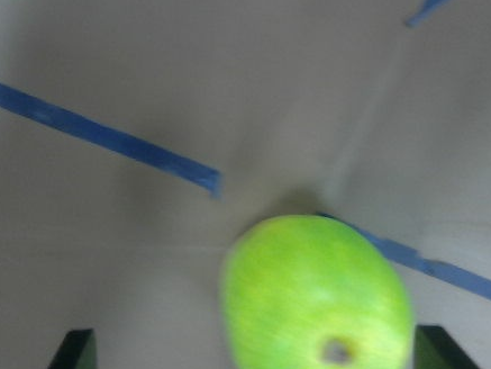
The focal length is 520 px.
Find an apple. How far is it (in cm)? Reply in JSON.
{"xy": [318, 312], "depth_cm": 19.2}
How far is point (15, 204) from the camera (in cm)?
23.6
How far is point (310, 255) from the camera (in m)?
0.198
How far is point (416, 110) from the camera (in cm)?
24.1
